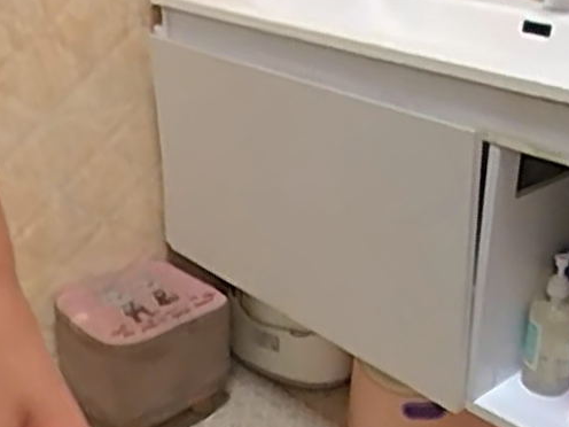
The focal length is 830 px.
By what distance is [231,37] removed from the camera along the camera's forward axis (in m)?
1.437

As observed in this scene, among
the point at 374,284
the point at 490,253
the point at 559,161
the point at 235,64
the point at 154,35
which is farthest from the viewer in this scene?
the point at 154,35

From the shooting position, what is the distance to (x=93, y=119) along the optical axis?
1.566m

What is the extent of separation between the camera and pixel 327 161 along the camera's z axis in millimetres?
1301

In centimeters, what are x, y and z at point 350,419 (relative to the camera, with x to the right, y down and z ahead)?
(13.7, 42.6, 171.4)

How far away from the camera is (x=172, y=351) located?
1623 mm

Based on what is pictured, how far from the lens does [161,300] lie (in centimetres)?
162.7

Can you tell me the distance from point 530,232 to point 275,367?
0.760 meters

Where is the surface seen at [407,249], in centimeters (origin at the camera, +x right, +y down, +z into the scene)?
(18.3, 5.4, 122.2)

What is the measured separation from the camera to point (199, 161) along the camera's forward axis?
1.552 metres

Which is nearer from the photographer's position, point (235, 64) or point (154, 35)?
point (235, 64)

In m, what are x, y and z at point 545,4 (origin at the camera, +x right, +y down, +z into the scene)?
(0.455, -0.366, 1.423)

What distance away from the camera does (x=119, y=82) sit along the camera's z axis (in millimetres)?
1579

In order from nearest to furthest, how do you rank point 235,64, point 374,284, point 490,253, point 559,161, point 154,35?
point 559,161 → point 490,253 → point 374,284 → point 235,64 → point 154,35

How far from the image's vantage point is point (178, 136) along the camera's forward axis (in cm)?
158.7

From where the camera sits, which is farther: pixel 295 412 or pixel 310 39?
pixel 295 412

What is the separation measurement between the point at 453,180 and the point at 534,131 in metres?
0.161

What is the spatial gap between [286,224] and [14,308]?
1.002 metres

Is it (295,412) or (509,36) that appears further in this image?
(295,412)

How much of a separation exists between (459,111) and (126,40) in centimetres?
76.0

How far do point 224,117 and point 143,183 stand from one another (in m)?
0.301

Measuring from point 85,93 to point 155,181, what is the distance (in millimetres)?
235

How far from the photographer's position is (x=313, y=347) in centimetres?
170.1
